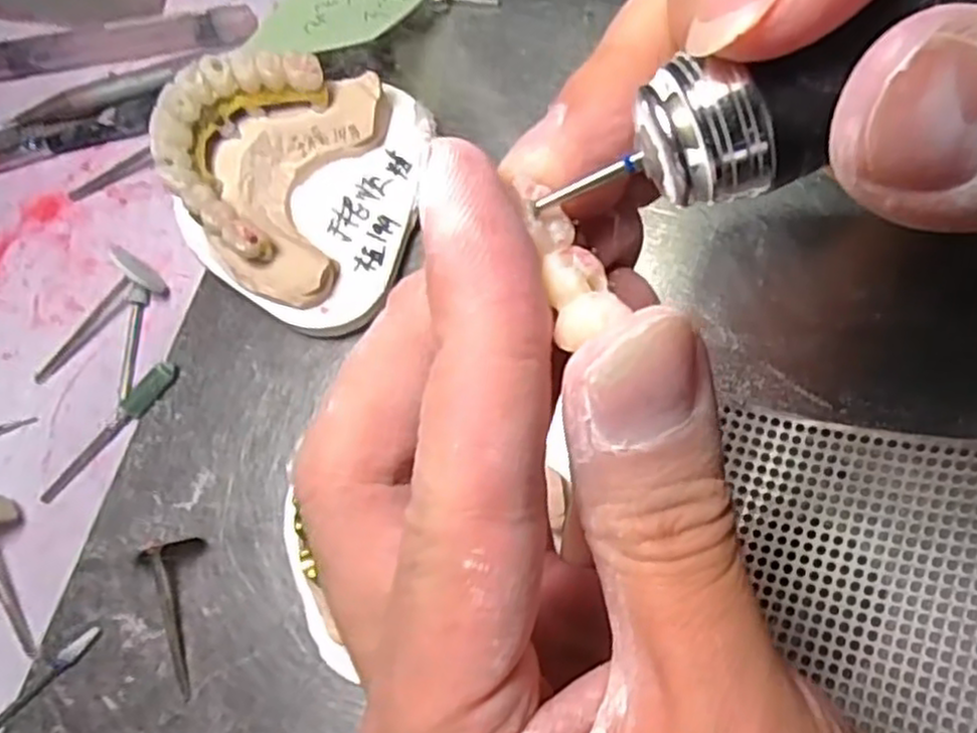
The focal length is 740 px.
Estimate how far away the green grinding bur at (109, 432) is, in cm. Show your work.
Endpoints: (39, 500), (174, 365)
True span ≈ 5.6 cm
Span in the image = √((174 − 39)² + (500 − 365)²) = 191 px
Depth = focal length × true span ÷ span in the image = 740 × 5.6 ÷ 191 = 21.7 cm
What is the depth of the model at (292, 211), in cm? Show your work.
Endpoints: (150, 132), (435, 132)
True span ≈ 8.3 cm
Span in the image = 435 − 150 = 285 px
Depth = focal length × true span ÷ span in the image = 740 × 8.3 ÷ 285 = 21.6 cm
